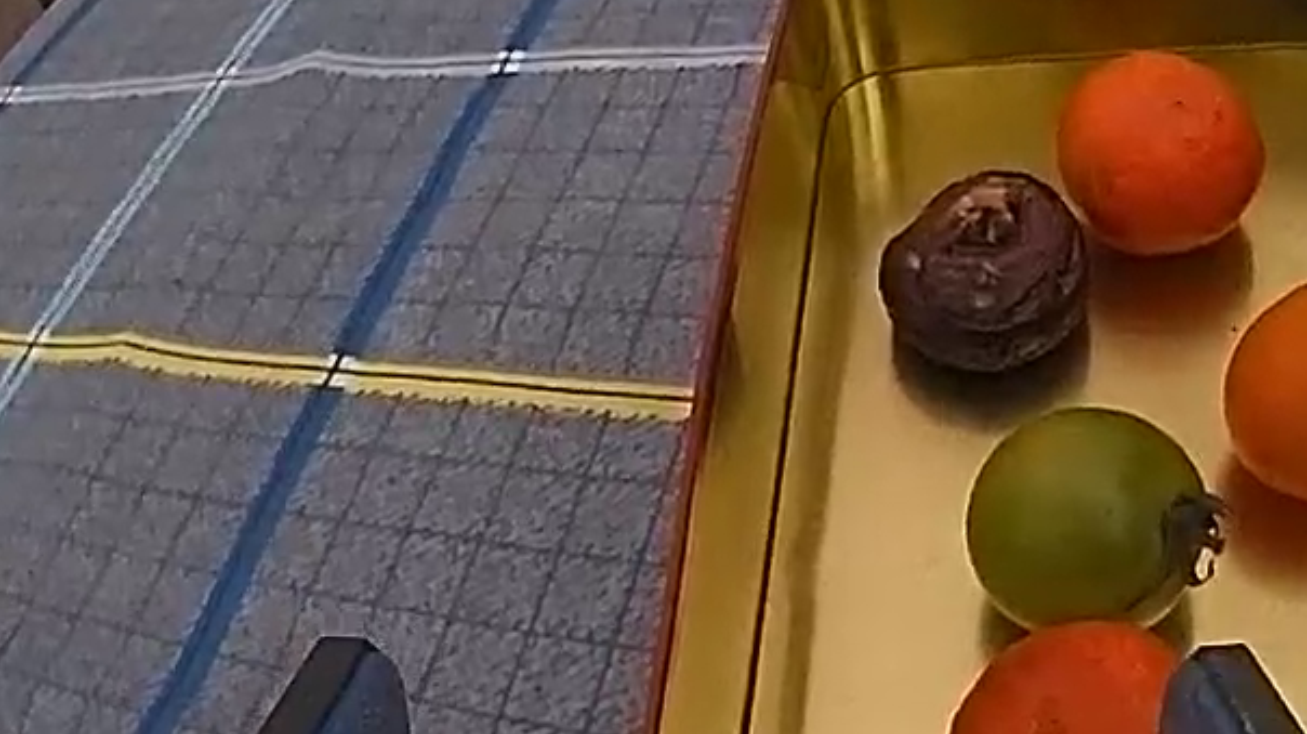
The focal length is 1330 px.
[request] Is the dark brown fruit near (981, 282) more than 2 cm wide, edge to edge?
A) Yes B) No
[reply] A
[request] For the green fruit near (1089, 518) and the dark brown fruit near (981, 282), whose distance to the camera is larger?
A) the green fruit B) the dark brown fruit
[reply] B
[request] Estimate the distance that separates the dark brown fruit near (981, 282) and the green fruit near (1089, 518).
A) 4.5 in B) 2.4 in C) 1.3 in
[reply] B
